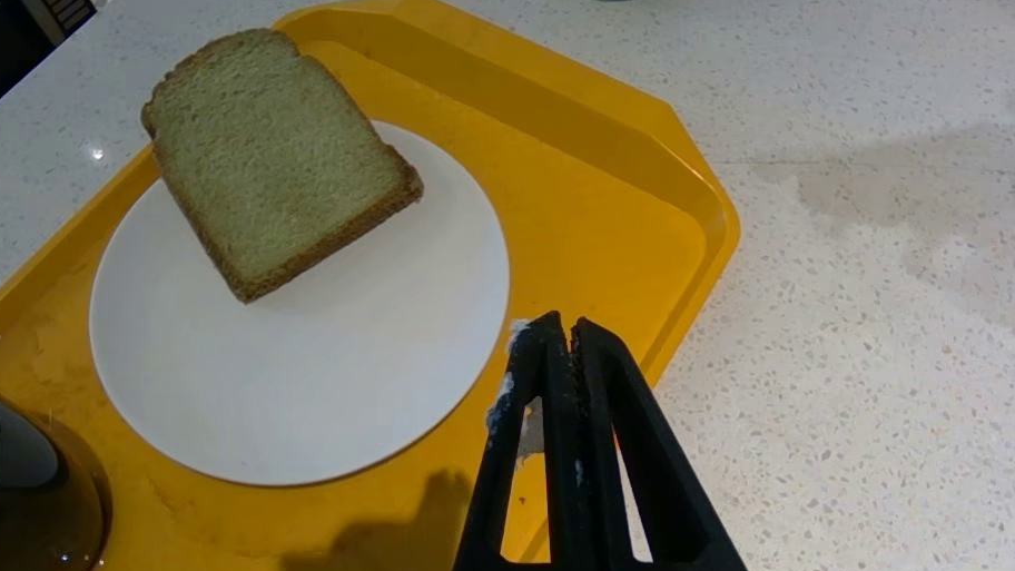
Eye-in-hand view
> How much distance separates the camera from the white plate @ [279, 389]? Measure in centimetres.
Close to 34.1 centimetres.
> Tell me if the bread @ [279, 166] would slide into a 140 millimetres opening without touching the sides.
yes
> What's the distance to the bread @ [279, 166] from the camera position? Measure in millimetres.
Roughly 356 millimetres from the viewpoint.
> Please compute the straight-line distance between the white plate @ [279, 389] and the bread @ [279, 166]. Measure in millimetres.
Approximately 110 millimetres.
